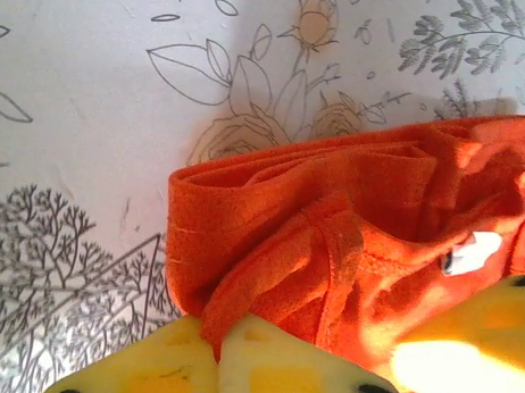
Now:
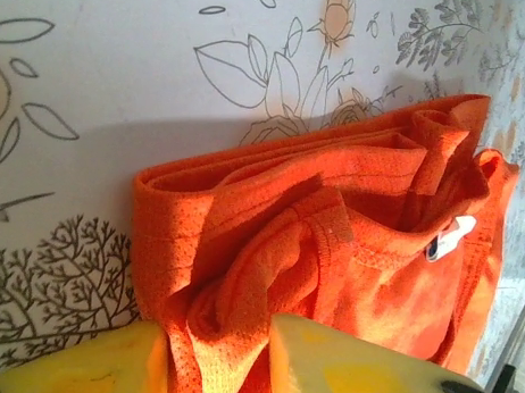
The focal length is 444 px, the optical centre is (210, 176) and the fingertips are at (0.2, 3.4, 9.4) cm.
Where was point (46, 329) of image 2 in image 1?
[0, 279]
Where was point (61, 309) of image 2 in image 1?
[16, 264]
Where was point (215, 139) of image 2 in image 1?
[172, 131]
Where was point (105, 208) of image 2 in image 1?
[55, 181]
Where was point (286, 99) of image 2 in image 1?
[255, 99]
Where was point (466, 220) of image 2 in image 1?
[487, 237]
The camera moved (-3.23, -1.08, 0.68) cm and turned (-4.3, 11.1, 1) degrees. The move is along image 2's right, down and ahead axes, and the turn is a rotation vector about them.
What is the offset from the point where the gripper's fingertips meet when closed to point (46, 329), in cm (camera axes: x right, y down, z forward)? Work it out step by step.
In image 1: (0, 279)
Lens distortion: small
Without the rotation = (0, 279) rotated by (4.3, -11.1, -1) degrees = (-111, 259)
Parallax in x = -111 - 46 = -157 px
Pixels from centre = -111 - 210 = -321 px
Depth = (focal length * move right - pixels from centre * move ahead) / parallax = (444 * (-3.23) - (-321) * 0.68) / (-157) = (-1434.12 - (-218.28)) / (-157) = -1215.84 / (-157) = 7.7 cm
Right of the camera = (x - centre x) * depth / focal length = (46 - 210) * 7.7 / 444 = -2.8 cm
Down from the camera = (y - centre y) * depth / focal length = (329 - 176) * 7.7 / 444 = 2.7 cm
From the fingertips = (right, down, depth) - fingertips = (-2.8, 2.7, 7.7) - (0.2, 3.4, 9.4) = (-3.0, -0.7, -1.7) cm
Between the fingers? maybe
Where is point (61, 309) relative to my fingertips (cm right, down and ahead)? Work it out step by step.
In image 1: (16, 264)
Lens distortion: small
Without the rotation = (16, 264) rotated by (4.3, -11.1, -1) degrees = (-92, 242)
Parallax in x = -92 - 61 = -153 px
Pixels from centre = -92 - 210 = -302 px
Depth = (focal length * move right - pixels from centre * move ahead) / parallax = (444 * (-3.23) - (-302) * 0.68) / (-153) = (-1434.12 - (-205.36)) / (-153) = -1228.76 / (-153) = 8.0 cm
Right of the camera = (x - centre x) * depth / focal length = (61 - 210) * 8.0 / 444 = -2.7 cm
Down from the camera = (y - centre y) * depth / focal length = (309 - 176) * 8.0 / 444 = 2.4 cm
From the fingertips = (right, down, depth) - fingertips = (-2.7, 2.4, 8.0) - (0.2, 3.4, 9.4) = (-2.9, -1.0, -1.4) cm
Between the fingers? maybe
